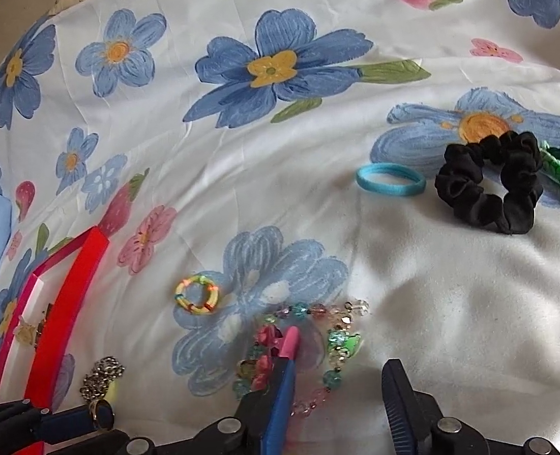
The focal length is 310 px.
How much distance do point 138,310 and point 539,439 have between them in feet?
0.803

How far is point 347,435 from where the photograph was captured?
0.101 m

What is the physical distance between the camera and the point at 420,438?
0.197ft

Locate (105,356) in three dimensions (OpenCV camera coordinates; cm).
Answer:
(-13.9, 8.9, 19.9)

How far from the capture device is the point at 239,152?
0.292 metres

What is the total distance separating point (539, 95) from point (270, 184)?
286 mm

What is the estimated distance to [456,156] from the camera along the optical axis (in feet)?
0.491

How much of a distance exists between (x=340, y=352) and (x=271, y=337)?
3.4 centimetres

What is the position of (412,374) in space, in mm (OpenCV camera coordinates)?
(52, 59, 108)

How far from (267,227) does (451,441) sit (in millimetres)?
168

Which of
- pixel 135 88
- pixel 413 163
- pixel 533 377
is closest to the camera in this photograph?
pixel 533 377

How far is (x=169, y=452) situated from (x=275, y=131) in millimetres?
276

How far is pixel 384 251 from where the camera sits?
156 millimetres

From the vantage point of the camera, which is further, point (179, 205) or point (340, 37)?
point (340, 37)

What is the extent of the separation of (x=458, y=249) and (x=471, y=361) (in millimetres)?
57

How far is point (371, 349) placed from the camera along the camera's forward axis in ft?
0.407

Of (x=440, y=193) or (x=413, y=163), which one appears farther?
(x=413, y=163)

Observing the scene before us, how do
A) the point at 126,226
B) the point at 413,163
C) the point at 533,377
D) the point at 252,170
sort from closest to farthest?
the point at 533,377 < the point at 413,163 < the point at 252,170 < the point at 126,226

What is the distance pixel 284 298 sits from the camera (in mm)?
164

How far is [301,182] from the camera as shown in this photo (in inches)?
8.69

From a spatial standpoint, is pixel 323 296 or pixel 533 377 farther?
pixel 323 296

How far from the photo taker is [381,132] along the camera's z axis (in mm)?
230

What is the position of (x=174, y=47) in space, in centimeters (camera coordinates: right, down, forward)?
(-19.0, -31.1, 45.0)
